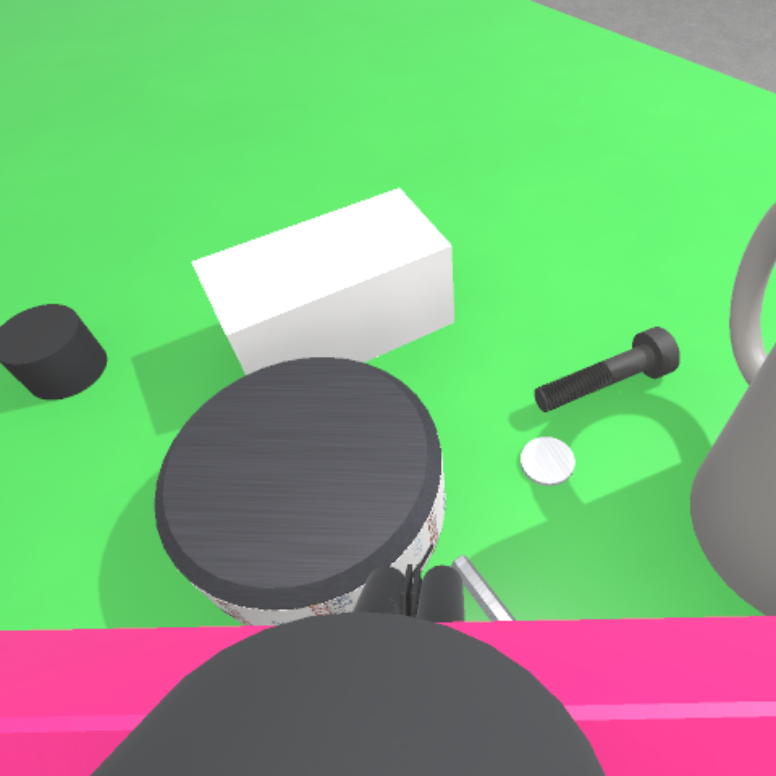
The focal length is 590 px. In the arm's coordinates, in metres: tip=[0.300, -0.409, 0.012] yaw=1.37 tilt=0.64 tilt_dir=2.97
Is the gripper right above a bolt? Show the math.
Bolt: at (645, 358)
Where the gripper would land if it went straight down: (425, 630)
Error right in the picture ≈ 0.083 m
Error up in the picture ≈ 0.093 m
Picture right, in the arm's axes = (cos(yaw), sin(yaw)) = (cos(1.37), sin(1.37)) = (0.199, 0.980)
Picture up, in the arm's axes = (-sin(yaw), cos(yaw)) = (-0.980, 0.199)
Move = error right × picture right + error up × picture up = 0.083 × (0.199, 0.980) + 0.093 × (-0.980, 0.199) = (-0.075, 0.100) m
Goal = tip + move = (0.300, -0.409) + (-0.075, 0.100) = (0.225, -0.309) m
Length of the move = √((-0.075)² + 0.100²) = 0.125 m
Lined up (within 0.02 m)? 0.125 ≥ 0.02, so no
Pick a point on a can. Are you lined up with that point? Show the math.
Can: at (301, 489)
Where the gripper would land if it went straight down: (425, 630)
Error right in the picture ≈ -0.033 m
Error up in the picture ≈ 0.031 m
Picture right, in the arm's axes = (cos(yaw), sin(yaw)) = (cos(1.37), sin(1.37)) = (0.199, 0.980)
Picture up, in the arm's axes = (-sin(yaw), cos(yaw)) = (-0.980, 0.199)
Move = error right × picture right + error up × picture up = -0.033 × (0.199, 0.980) + 0.031 × (-0.980, 0.199) = (-0.037, -0.026) m
Goal = tip + move = (0.300, -0.409) + (-0.037, -0.026) = (0.263, -0.435) m
Length of the move = √((-0.037)² + (-0.026)²) = 0.045 m
Lined up (within 0.02 m)? 0.045 ≥ 0.02, so no
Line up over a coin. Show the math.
Coin: at (547, 461)
Where the gripper would land if it went straight down: (425, 630)
Error right in the picture ≈ 0.044 m
Error up in the picture ≈ 0.057 m
Picture right, in the arm's axes = (cos(yaw), sin(yaw)) = (cos(1.37), sin(1.37)) = (0.199, 0.980)
Picture up, in the arm's axes = (-sin(yaw), cos(yaw)) = (-0.980, 0.199)
Move = error right × picture right + error up × picture up = 0.044 × (0.199, 0.980) + 0.057 × (-0.980, 0.199) = (-0.047, 0.054) m
Goal = tip + move = (0.300, -0.409) + (-0.047, 0.054) = (0.253, -0.355) m
Length of the move = √((-0.047)² + 0.054²) = 0.072 m
Lined up before moving (within 0.02 m)? 0.072 ≥ 0.02, so no
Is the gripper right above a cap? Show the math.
Cap: at (49, 351)
Where the gripper would land if it went straight down: (425, 630)
Error right in the picture ≈ -0.139 m
Error up in the picture ≈ 0.097 m
Picture right, in the arm's axes = (cos(yaw), sin(yaw)) = (cos(1.37), sin(1.37)) = (0.199, 0.980)
Picture up, in the arm's axes = (-sin(yaw), cos(yaw)) = (-0.980, 0.199)
Move = error right × picture right + error up × picture up = -0.139 × (0.199, 0.980) + 0.097 × (-0.980, 0.199) = (-0.123, -0.117) m
Goal = tip + move = (0.300, -0.409) + (-0.123, -0.117) = (0.177, -0.526) m
Length of the move = √((-0.123)² + (-0.117)²) = 0.170 m
Lined up (within 0.02 m)? 0.170 ≥ 0.02, so no
